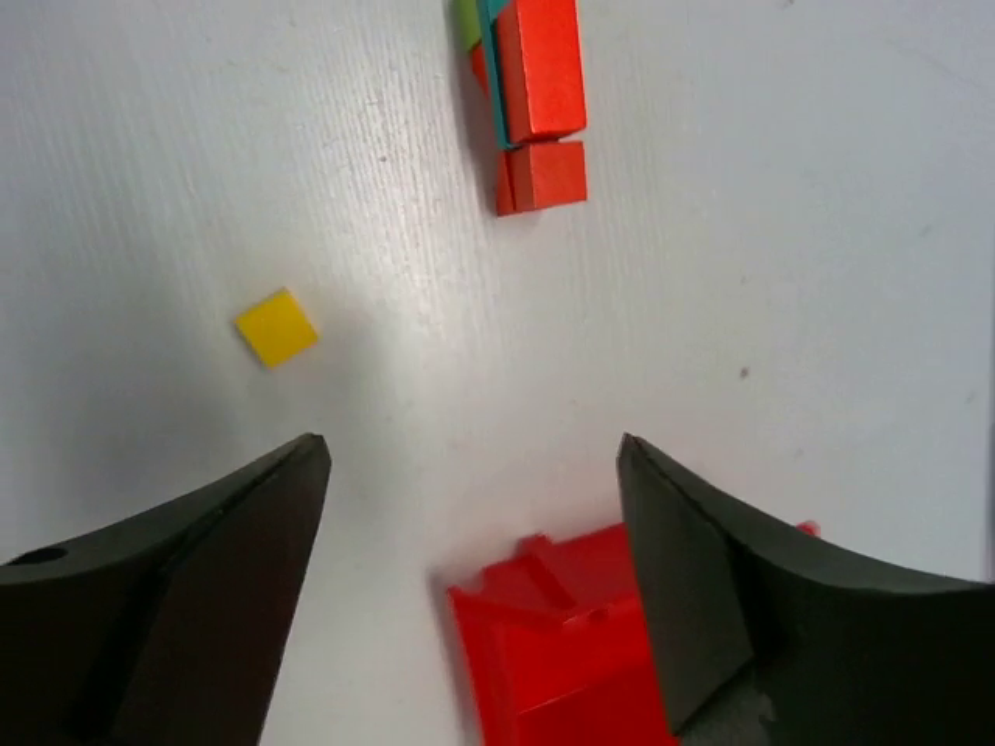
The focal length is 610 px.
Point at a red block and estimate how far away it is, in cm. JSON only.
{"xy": [537, 30], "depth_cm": 22.7}
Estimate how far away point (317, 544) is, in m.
0.297
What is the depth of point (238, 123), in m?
0.253
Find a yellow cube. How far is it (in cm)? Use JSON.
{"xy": [274, 327], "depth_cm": 25.0}
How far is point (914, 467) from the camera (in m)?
0.427
